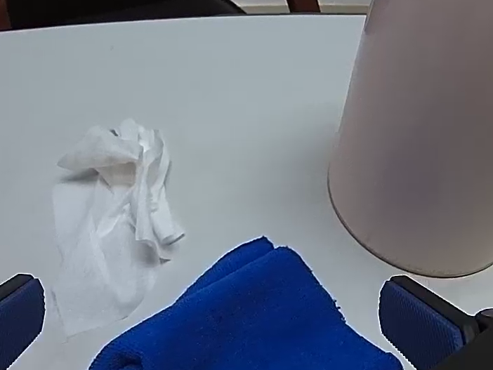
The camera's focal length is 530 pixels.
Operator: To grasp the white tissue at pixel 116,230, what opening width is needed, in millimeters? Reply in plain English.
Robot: The white tissue at pixel 116,230 measures 84 mm across.
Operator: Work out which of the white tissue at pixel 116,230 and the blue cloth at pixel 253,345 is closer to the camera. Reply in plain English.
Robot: Between the white tissue at pixel 116,230 and the blue cloth at pixel 253,345, the one closer to the camera is the blue cloth.
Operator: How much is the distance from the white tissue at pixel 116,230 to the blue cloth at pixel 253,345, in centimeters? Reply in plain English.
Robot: Taking depth into account, the white tissue at pixel 116,230 and the blue cloth at pixel 253,345 are 12.3 cm apart.
